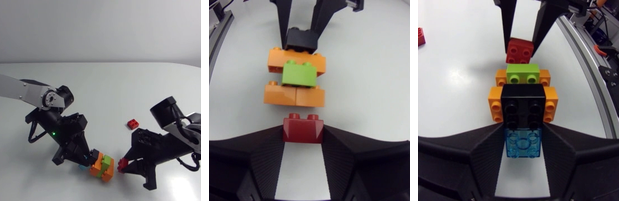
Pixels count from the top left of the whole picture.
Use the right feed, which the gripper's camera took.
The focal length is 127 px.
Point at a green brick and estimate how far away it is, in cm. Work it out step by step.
Position in the image: (523, 71)
Edges: (506, 73), (540, 73)
Apparent size = 540 - 506 = 34 px
True size ≈ 3.2 cm
Depth = focal length · true size / apparent size = 127 · 3.2 / 34 = 12.0 cm
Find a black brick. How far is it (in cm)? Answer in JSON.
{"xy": [523, 106], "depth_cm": 9.9}
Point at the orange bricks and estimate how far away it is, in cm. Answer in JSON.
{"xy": [495, 103], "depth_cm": 10.4}
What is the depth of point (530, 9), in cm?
35.6
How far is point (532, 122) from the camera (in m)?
0.10
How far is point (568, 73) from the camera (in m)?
0.24
